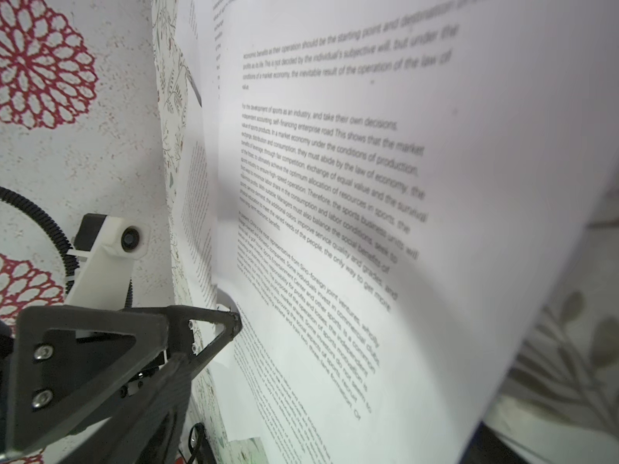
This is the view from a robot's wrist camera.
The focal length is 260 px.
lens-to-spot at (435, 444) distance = 86 mm.
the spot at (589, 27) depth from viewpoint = 54 mm.
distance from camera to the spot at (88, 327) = 137 mm.
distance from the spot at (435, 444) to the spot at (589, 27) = 106 mm.
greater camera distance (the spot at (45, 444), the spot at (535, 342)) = The spot at (45, 444).
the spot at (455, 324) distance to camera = 82 mm.
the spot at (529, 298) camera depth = 68 mm.
